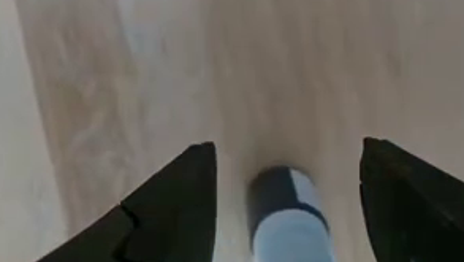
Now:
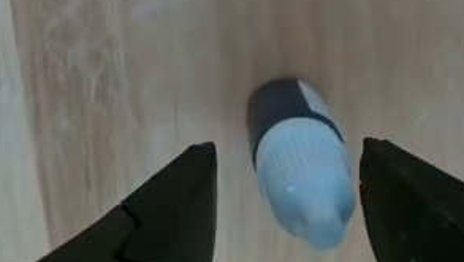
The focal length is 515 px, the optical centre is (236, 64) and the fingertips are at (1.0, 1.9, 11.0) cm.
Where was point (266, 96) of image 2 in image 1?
[263, 185]
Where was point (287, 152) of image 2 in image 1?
[279, 242]
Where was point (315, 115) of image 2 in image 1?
[305, 206]
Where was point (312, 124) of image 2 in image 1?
[302, 216]
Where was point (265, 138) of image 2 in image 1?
[260, 228]
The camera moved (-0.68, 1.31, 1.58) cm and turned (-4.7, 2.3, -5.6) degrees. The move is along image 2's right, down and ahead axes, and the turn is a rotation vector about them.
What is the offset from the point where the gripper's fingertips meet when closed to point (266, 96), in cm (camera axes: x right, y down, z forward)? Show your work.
Match in image 1: (263, 185)
Lens distortion: small
With the camera's turn undone = (263, 185) rotated by (4.7, -2.3, 5.6) degrees = (232, 142)
Disparity in y = 142 - 96 = 46 px
Pixels from centre = 142 - 64 = 78 px
Depth = (focal length × move down - pixels from centre × move ahead) / disparity = (515 × 1.31 - 78 × 1.58) / 46 = (674.65 - 123.24) / 46 = 551.41 / 46 = 12.0 cm
Right of the camera = (x - centre x) × depth / focal length = (266 - 236) × 12.0 / 515 = 0.7 cm
Down from the camera = (y - centre y) × depth / focal length = (96 - 64) × 12.0 / 515 = 0.7 cm
From the fingertips = (right, down, depth) - fingertips = (0.7, 0.7, 12.0) - (1.0, 1.9, 11.0) = (-0.3, -1.2, 1.0) cm
Between the fingers? maybe
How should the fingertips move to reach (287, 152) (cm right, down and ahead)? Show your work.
Match in image 1: (279, 242)
Lens distortion: small
With the camera's turn undone = (279, 242) rotated by (4.7, -2.3, 5.6) degrees = (242, 198)
Disparity in y = 198 - 152 = 46 px
Pixels from centre = 198 - 64 = 134 px
Depth = (focal length × move down - pixels from centre × move ahead) / disparity = (515 × 1.31 - 134 × 1.58) / 46 = (674.65 - 211.72) / 46 = 462.93 / 46 = 10.1 cm
Right of the camera = (x - centre x) × depth / focal length = (287 - 236) × 10.1 / 515 = 1.0 cm
Down from the camera = (y - centre y) × depth / focal length = (152 - 64) × 10.1 / 515 = 1.7 cm
From the fingertips = (right, down, depth) - fingertips = (1.0, 1.7, 10.1) - (1.0, 1.9, 11.0) = (0.0, -0.2, -0.9) cm
Between the fingers? yes
